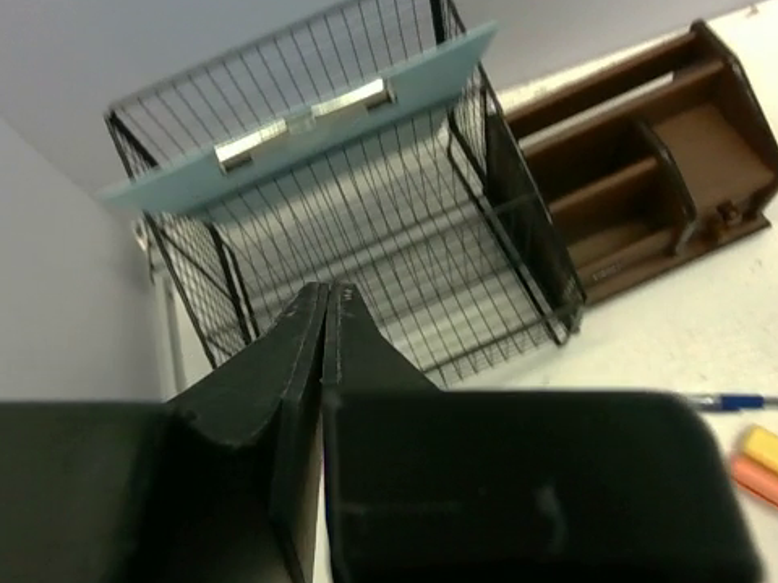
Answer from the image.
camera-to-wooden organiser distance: 18.8 inches
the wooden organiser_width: 6.8 inches
